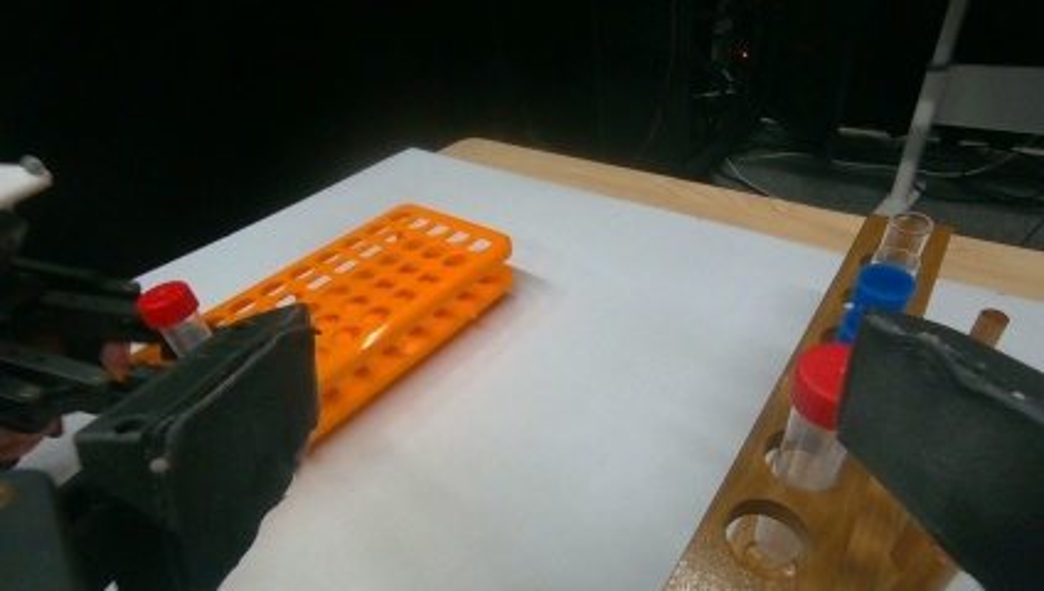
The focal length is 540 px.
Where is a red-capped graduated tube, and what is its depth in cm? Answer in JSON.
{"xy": [168, 304], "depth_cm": 22.5}
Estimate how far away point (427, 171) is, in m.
0.619
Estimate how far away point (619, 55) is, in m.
1.473
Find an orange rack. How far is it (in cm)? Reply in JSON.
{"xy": [405, 279], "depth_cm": 35.0}
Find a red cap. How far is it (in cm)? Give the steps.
Position in the image: (823, 360)
Edges: (811, 419), (826, 344)
Size in pixels = √((826 - 811)² + (419 - 344)²) = 76 px
Real size ≈ 2.0 cm
Depth = focal length × real size / size in pixels = 540 × 2.0 / 76 = 14.2 cm
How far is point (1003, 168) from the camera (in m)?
1.606
